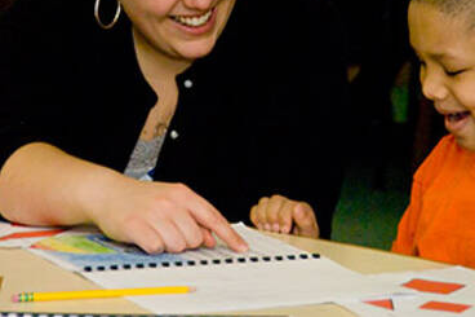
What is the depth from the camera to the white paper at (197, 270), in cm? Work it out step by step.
Edges: (31, 246), (368, 285)
Real span parallel to the image plane ≈ 37.6 cm
Apparent span = √((368 - 31)² + (285 - 246)²) = 339 px
Focal length ≈ 2400 px
Depth = focal length · real span / apparent span = 2400 · 37.6 / 339 = 266.2 cm
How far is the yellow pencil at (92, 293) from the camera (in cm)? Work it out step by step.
Edges: (12, 297), (192, 290)
Real span parallel to the image plane ≈ 19.2 cm
Apparent span = √((192 - 12)² + (297 - 290)²) = 180 px
Depth = focal length · real span / apparent span = 2400 · 19.2 / 180 = 256.0 cm
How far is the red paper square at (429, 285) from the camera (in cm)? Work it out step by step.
Edges: (404, 283), (458, 289)
Real span parallel to the image plane ≈ 6.0 cm
Apparent span = √((458 - 404)² + (289 - 283)²) = 54 px
Depth = focal length · real span / apparent span = 2400 · 6.0 / 54 = 266.7 cm
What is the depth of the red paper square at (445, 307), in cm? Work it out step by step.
Edges: (422, 304), (468, 309)
Real span parallel to the image plane ≈ 4.9 cm
Apparent span = √((468 - 422)² + (309 - 304)²) = 46 px
Depth = focal length · real span / apparent span = 2400 · 4.9 / 46 = 255.7 cm
